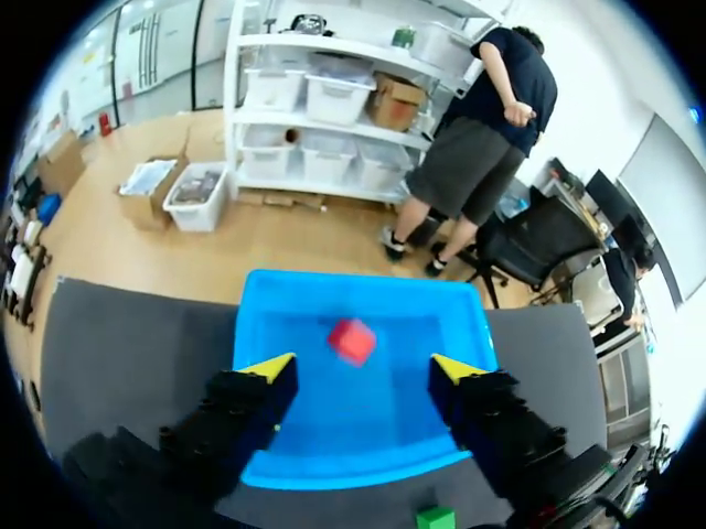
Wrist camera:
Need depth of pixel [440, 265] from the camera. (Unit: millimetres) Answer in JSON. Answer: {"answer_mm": 1220}
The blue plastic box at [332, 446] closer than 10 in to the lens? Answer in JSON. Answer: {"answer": true}
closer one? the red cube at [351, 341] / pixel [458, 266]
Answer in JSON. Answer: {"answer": "red cube at [351, 341]"}
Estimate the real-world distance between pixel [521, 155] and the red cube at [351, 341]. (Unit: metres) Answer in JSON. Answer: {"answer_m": 0.887}
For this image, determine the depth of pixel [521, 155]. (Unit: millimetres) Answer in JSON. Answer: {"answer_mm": 641}
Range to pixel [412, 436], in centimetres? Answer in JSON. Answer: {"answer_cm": 19.2}
